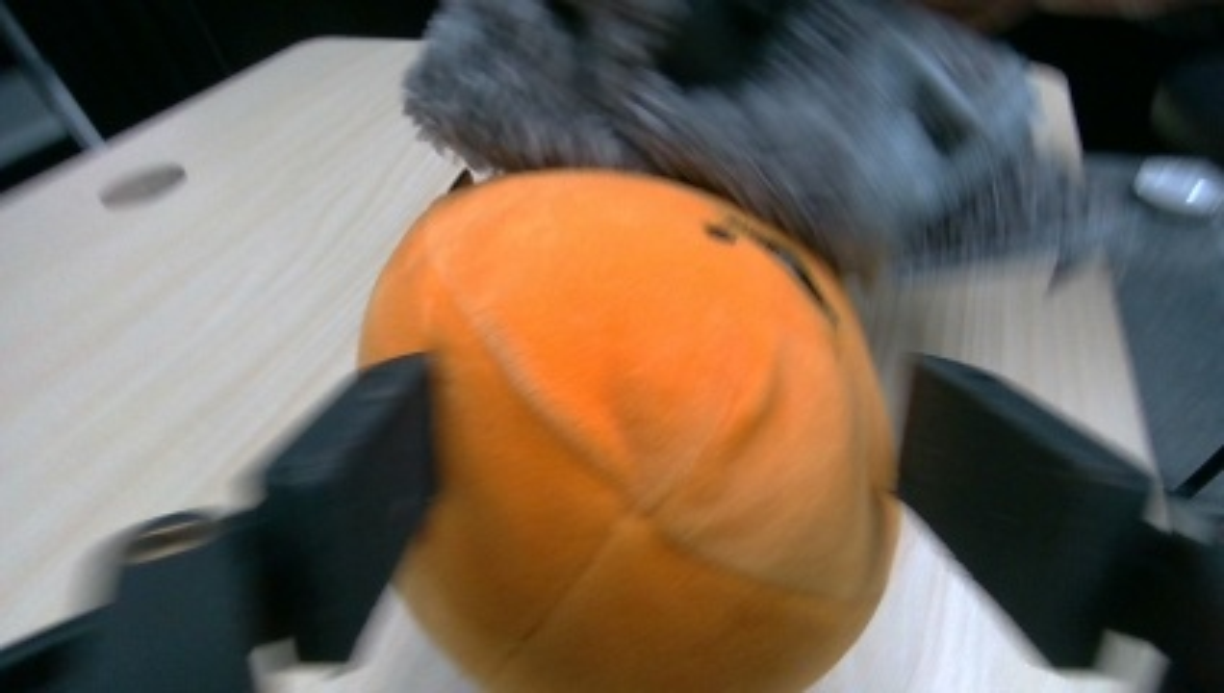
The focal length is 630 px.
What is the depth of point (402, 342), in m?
0.089
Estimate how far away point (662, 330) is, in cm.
8.4
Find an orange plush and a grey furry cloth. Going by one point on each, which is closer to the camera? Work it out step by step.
Orange plush: at (650, 547), depth: about 7.8 cm
Grey furry cloth: at (861, 137), depth: about 12.1 cm
Compare the depths: 7.8 < 12.1
Closer: orange plush
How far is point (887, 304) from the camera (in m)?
0.247
